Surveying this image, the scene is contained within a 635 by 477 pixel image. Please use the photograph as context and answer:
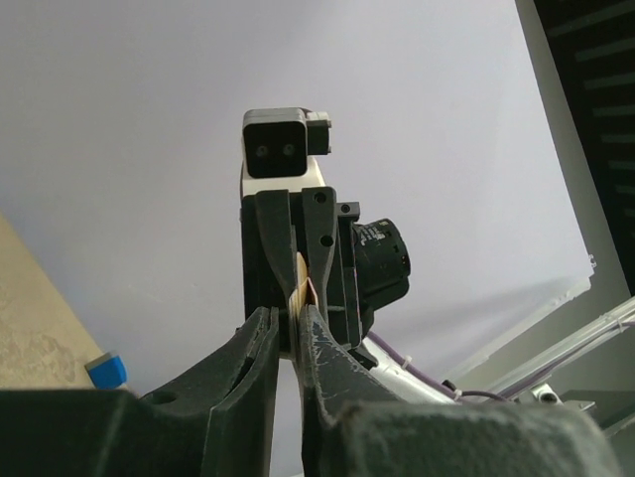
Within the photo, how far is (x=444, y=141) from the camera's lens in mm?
797

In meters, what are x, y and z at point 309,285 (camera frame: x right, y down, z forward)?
(-0.004, 0.024, 0.218)

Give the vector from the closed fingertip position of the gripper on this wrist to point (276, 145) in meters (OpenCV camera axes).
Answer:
(-0.017, -0.088, 0.135)

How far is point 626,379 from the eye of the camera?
289.8 cm

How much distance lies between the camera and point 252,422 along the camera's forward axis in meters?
0.085

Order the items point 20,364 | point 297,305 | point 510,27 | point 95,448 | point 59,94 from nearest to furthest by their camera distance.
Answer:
point 95,448 → point 297,305 → point 20,364 → point 59,94 → point 510,27

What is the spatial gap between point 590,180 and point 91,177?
107.65 inches

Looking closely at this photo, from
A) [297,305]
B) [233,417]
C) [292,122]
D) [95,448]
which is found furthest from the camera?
[292,122]

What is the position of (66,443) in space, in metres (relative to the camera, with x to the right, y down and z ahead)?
(-0.018, 0.015, 0.030)

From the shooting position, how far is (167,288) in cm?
70.7

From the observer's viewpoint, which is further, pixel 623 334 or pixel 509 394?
pixel 623 334

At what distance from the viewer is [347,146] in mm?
748

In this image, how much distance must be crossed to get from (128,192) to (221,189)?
14.5 cm

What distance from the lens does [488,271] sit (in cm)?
88.9

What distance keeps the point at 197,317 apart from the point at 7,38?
1.643 feet

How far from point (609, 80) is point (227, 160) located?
85.66 inches

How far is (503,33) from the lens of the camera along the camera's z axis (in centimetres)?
77.4

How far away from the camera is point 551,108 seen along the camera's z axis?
237.6 centimetres

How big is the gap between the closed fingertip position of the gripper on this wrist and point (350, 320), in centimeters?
12.2

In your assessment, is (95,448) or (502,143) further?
(502,143)

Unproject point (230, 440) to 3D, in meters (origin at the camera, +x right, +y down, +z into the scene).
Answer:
(-0.013, 0.030, 0.062)

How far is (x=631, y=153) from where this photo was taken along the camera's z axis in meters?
2.201

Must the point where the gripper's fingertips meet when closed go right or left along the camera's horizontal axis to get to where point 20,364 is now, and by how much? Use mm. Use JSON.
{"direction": "left", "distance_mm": 343}

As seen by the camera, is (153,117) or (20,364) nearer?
(20,364)

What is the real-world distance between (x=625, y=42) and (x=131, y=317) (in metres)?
2.277

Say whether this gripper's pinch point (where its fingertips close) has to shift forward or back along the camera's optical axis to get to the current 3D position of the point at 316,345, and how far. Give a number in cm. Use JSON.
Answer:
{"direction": "back", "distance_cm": 4.3}

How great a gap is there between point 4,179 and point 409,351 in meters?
0.773
